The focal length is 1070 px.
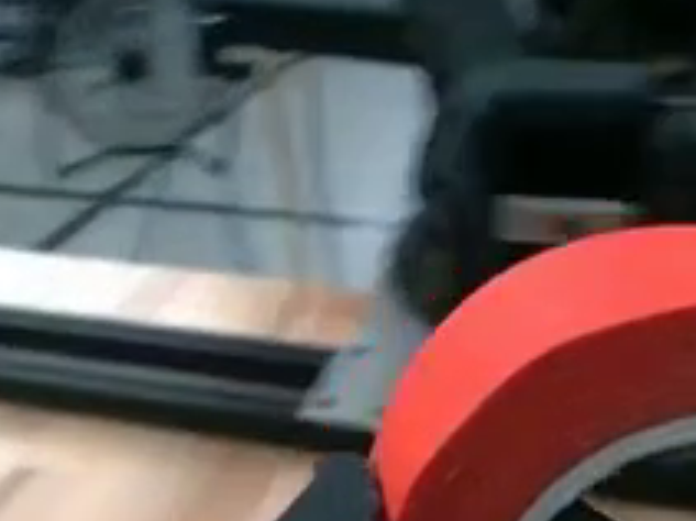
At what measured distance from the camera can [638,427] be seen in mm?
77

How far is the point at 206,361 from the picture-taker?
595 mm

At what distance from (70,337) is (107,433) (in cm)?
8.8

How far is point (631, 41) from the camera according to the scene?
0.323 metres

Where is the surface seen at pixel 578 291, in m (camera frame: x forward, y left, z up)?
(0.082, -0.018, -0.002)

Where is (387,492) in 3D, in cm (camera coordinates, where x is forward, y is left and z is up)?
(8.8, -0.3, -1.9)

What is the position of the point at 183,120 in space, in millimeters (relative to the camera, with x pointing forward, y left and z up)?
(3433, 526, 442)

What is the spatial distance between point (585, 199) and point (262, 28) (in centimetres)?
73.5

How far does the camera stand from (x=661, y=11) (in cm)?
31.6

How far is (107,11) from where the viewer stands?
3527 mm

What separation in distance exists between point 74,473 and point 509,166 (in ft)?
1.218

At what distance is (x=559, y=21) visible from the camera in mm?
334

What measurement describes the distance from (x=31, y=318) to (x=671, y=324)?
0.600 meters

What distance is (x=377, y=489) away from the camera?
0.098 m

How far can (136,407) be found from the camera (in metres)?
0.558

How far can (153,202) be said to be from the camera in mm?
3049
